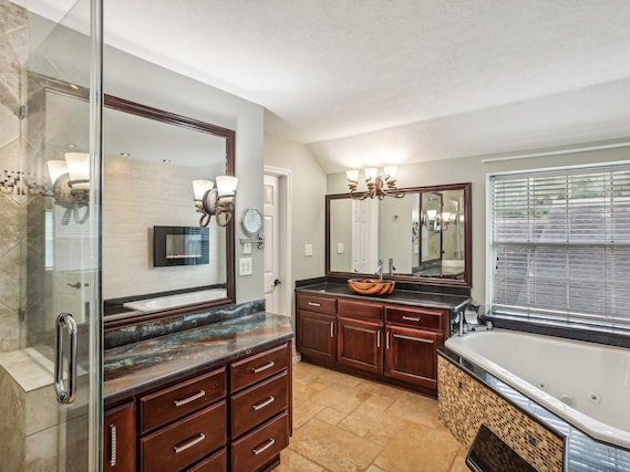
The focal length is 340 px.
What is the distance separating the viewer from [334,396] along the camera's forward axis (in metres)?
3.03

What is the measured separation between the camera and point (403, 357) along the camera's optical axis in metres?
3.11

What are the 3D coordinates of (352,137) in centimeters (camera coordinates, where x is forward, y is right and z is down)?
(360, 39, -103)

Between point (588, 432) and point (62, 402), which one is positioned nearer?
point (62, 402)

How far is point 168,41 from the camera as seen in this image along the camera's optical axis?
1830mm

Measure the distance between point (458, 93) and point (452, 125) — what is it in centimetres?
56

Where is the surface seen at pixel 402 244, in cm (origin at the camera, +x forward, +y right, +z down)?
(374, 94, 10)

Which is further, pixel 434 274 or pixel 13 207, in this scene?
pixel 434 274

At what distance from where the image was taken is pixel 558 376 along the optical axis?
2.65 meters

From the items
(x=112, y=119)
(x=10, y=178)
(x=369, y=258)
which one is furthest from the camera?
(x=369, y=258)

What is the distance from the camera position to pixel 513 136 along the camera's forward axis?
9.77 ft

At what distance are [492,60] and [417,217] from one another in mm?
1817

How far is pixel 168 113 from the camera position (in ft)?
6.87

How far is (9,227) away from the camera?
1481 millimetres

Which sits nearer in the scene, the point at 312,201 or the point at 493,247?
the point at 493,247

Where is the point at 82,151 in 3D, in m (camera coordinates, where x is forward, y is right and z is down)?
(1.17, -0.80, -0.29)

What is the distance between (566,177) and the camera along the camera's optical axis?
3007 millimetres

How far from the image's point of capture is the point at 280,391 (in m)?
2.04

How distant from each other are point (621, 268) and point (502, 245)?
0.86 metres

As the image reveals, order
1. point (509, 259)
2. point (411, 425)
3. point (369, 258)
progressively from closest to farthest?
point (411, 425) → point (509, 259) → point (369, 258)

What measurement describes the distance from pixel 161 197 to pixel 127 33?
86 centimetres

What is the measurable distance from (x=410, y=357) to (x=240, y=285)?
166 cm

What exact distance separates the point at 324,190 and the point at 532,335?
2.55m
